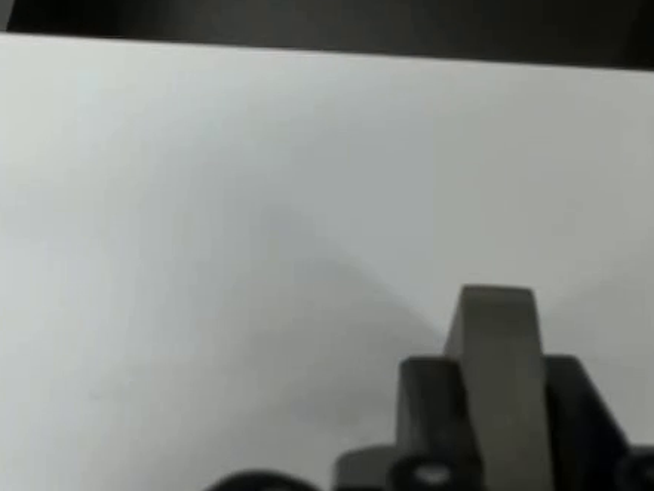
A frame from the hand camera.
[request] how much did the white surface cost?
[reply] can't tell that from a photo
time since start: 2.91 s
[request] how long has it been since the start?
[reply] 2.91 seconds
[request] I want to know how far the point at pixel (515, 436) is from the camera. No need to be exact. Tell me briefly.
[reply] It's about 149 mm away.
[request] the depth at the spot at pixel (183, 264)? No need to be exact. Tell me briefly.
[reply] Estimated at 204 mm.
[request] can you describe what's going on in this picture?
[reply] it's a close, slightly blurry view of a plain white or pale grey surface with soft shadows on it. a dark area runs along the top, and grey and black gripper parts stick up from the bottom. nothing else seems to be sitting on the surface.
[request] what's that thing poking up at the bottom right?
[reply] it looks like part of the gripper, a grey bar with black pieces on either side.
